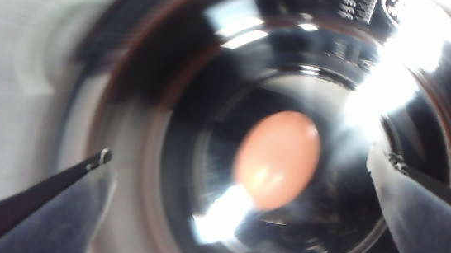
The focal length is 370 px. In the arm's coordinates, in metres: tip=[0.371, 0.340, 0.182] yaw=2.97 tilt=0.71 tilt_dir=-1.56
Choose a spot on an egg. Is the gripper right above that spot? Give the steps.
Egg: pixel (277, 156)
Spot straight below the gripper: (264, 179)
Gap right in the picture ≈ 0.007 m
Gap up in the picture ≈ 0.012 m
Picture right, in the arm's axes = (cos(yaw), sin(yaw)) = (cos(2.97), sin(2.97)) = (-0.985, 0.171)
Picture up, in the arm's axes = (-sin(yaw), cos(yaw)) = (-0.171, -0.985)
Move = gap right * picture right + gap up * picture up = 0.007 * (-0.985, 0.171) + 0.012 * (-0.171, -0.985) = (-0.009, -0.011) m
Goal = tip + move = (0.371, 0.340) + (-0.009, -0.011) = (0.362, 0.329) m
Distance to move = sqrt((-0.009)^2 + (-0.011)^2) = 0.014 m
Lined up (within 0.02 m)? 0.014 < 0.02, so yes
